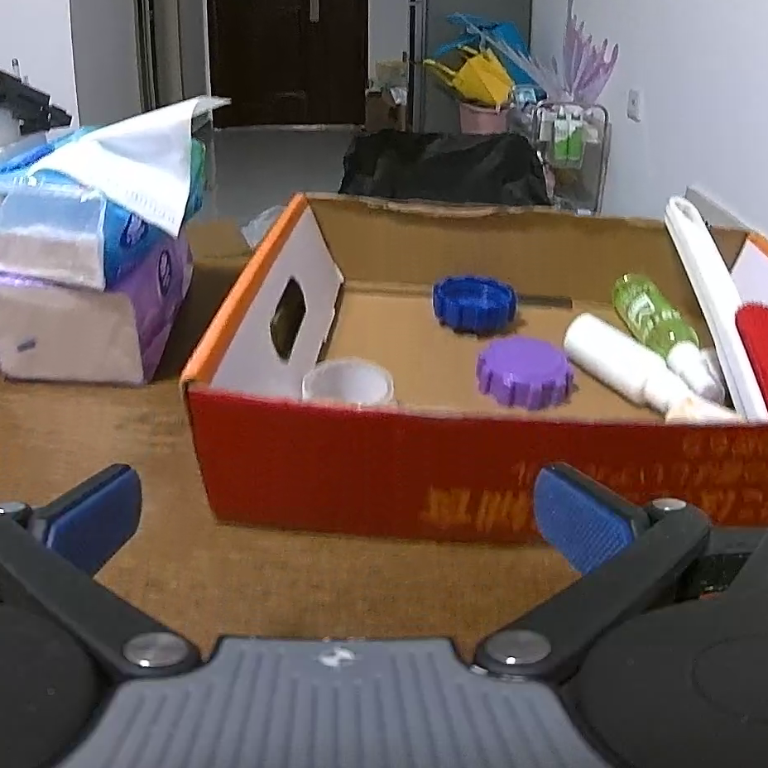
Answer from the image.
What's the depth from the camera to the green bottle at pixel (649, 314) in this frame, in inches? about 13.7 in
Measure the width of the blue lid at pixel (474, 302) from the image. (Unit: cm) about 5.3 cm
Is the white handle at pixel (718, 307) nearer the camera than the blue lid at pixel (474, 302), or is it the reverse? the white handle
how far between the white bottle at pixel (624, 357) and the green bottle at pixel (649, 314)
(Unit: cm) about 5.7 cm
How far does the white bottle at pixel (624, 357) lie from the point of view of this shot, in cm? about 31.1 cm
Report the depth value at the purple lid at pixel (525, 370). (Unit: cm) about 31.6 cm
